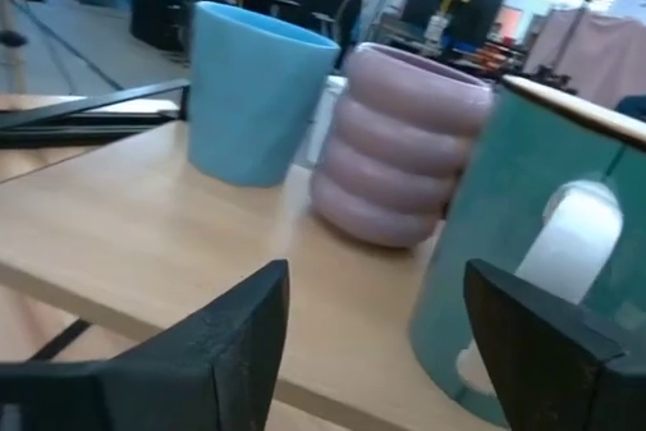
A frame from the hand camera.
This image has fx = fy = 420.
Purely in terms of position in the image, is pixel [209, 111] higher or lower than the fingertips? In the image, pixel [209, 111] appears higher than the fingertips.
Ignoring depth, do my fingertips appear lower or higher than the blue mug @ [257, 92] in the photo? The fingertips are lower in the photo.
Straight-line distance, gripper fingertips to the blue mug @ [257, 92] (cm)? My estimate: 16.4 centimeters.
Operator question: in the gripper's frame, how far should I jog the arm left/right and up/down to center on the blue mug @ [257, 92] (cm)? Move 5.9 centimeters left and 3.2 centimeters up.
